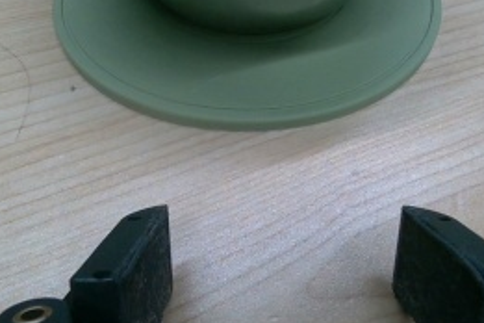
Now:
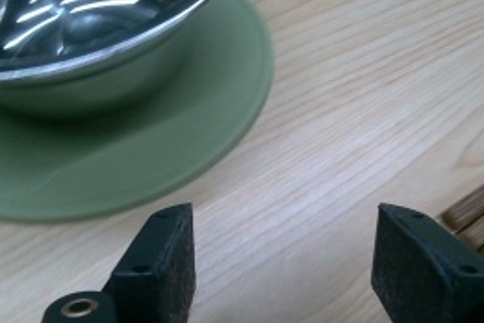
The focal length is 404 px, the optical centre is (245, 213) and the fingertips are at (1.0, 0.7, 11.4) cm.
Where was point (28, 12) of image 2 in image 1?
out of view
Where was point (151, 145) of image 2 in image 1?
[314, 69]
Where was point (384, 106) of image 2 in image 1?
out of view
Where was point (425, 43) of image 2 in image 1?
out of view
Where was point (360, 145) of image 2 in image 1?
out of view
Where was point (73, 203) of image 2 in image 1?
[227, 112]
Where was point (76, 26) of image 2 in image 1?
out of view
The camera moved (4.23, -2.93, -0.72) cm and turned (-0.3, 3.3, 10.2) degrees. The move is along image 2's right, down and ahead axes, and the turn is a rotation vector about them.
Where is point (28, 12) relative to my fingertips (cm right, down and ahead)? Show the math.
Same point in image 1: out of view, so can't triangulate
Depth ~ 16.9 cm
Right of the camera ~ -9.2 cm
Down from the camera ~ -8.5 cm
Offset = (right, down, depth) - fingertips = (-9.2, -8.5, 16.9) - (1.0, 0.7, 11.4) = (-10.2, -9.2, 5.5) cm
Is that point where the fingertips would close? no
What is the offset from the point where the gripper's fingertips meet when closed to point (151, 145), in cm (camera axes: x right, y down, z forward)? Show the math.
Same point in image 1: (314, 69)
Lens distortion: small
Without the rotation = (314, 69) rotated by (0.3, -3.3, -10.2) degrees = (264, 60)
Shift in x = 264 - 151 = 113 px
Pixels from centre = 264 - 245 = 19 px
Depth = (focal length * move right - pixels from centre * move ahead) / shift = (404 * 4.23 - 19 * (-0.72)) / 113 = (1708.92 - (-13.68)) / 113 = 1722.6 / 113 = 15.2 cm
Right of the camera = (x - centre x) * depth / focal length = (151 - 245) * 15.2 / 404 = -3.5 cm
Down from the camera = (y - centre y) * depth / focal length = (145 - 213) * 15.2 / 404 = -2.6 cm
Offset = (right, down, depth) - fingertips = (-3.5, -2.6, 15.2) - (1.0, 0.7, 11.4) = (-4.5, -3.3, 3.8) cm
Is that point where the fingertips would close? no
